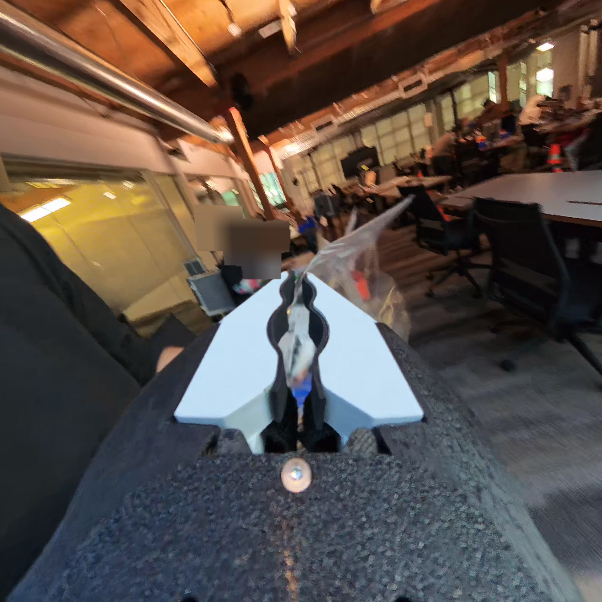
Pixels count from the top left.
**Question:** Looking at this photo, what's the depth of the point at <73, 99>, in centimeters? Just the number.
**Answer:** 280

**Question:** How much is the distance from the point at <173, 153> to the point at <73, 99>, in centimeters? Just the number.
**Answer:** 180

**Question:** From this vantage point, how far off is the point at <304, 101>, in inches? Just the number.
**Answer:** 163

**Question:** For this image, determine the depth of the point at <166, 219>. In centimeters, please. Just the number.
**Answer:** 384

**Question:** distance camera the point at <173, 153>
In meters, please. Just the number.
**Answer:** 4.54

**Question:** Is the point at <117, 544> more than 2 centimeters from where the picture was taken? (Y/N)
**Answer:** Y.

